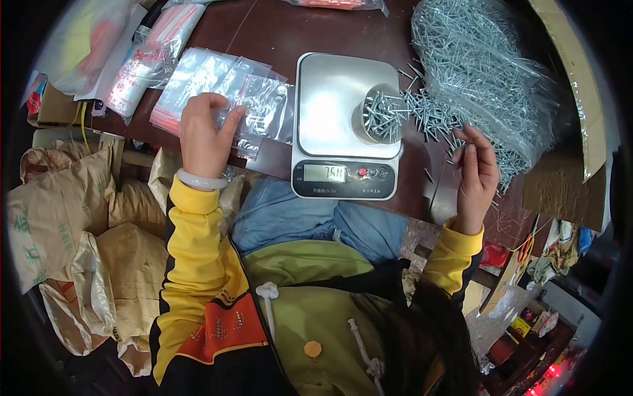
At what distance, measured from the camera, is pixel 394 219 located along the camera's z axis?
1.157 ft

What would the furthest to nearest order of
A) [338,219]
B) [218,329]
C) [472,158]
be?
[338,219] → [472,158] → [218,329]

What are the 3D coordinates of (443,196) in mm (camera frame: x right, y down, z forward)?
(226, 0, 313)

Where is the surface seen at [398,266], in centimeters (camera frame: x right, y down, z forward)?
(16.4, 14.0, 37.0)

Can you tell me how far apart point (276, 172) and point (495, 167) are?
0.304m

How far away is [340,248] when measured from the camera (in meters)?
0.330

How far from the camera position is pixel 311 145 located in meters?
0.245

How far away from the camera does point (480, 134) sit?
0.591ft

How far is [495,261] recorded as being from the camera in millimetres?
616

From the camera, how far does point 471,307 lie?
3.974 ft

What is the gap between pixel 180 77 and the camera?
0.752 ft

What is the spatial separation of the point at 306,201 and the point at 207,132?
193 millimetres

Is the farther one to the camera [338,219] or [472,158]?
[338,219]

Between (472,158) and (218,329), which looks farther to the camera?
(472,158)

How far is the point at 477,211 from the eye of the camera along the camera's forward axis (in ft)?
0.646

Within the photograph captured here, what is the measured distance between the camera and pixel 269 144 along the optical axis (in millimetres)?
274

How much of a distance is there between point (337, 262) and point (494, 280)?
28.98 inches

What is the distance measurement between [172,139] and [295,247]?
0.271 meters

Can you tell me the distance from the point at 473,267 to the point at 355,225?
22.9 cm

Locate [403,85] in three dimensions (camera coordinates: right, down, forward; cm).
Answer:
(14.1, -17.9, 27.1)

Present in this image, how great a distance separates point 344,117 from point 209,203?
198 millimetres

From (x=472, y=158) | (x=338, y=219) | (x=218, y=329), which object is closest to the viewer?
(x=218, y=329)
